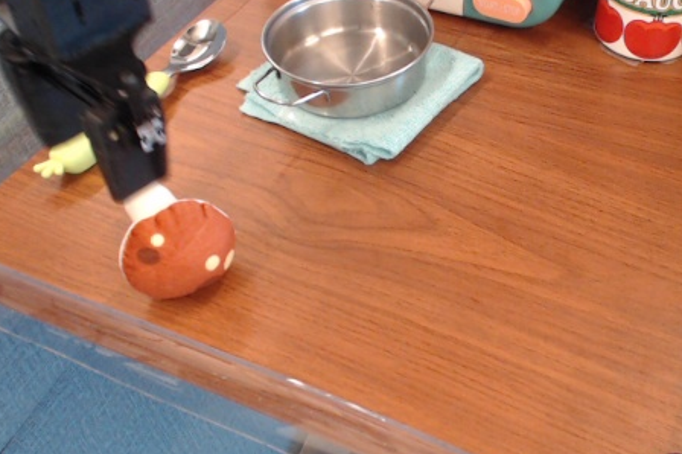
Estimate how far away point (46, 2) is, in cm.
34.3
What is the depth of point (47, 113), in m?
0.413
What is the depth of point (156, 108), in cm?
37.3
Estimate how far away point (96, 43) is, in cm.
36.5
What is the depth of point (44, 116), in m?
0.412
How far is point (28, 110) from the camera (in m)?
0.406
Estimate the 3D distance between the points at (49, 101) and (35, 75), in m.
0.015
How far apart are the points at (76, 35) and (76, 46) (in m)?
0.004
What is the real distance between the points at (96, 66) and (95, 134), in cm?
2.7
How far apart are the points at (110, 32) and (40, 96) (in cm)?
6.1
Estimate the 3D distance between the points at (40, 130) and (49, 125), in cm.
0.4
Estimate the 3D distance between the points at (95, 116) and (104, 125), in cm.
0.5
